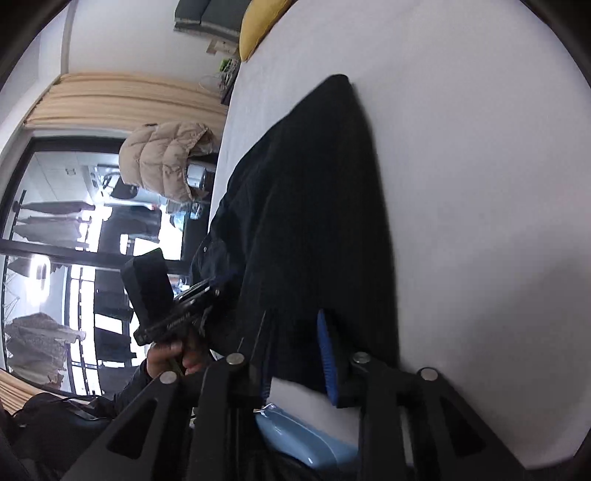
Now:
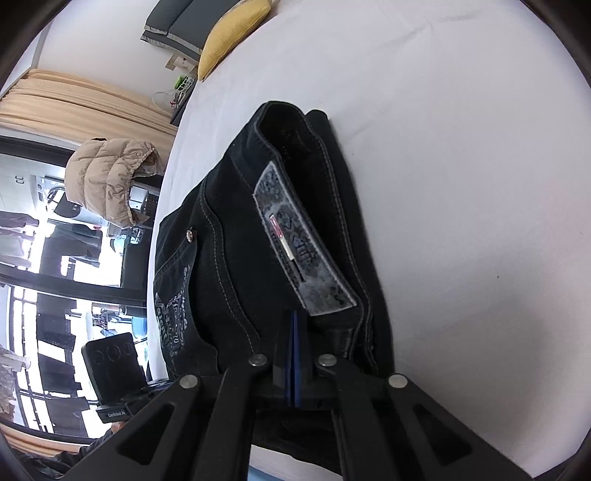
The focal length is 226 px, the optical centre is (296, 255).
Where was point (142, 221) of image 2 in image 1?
[201, 196]
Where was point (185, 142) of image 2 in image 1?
[237, 118]
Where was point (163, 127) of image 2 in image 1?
[213, 107]
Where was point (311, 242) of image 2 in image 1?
moved
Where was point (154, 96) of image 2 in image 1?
[201, 80]
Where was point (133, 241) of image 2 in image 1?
[193, 216]
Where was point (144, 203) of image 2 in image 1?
[202, 180]
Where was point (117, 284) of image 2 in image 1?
[177, 257]
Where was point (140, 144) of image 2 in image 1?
[193, 125]
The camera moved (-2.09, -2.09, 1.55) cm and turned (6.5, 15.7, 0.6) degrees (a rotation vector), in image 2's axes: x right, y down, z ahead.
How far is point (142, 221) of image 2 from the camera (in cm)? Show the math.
Same point in image 1: (201, 196)
Lens distortion: too large to triangulate
Depth: about 122.8 cm
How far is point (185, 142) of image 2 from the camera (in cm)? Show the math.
Same point in image 1: (237, 118)
Lens distortion: too large to triangulate
Depth: about 48.4 cm
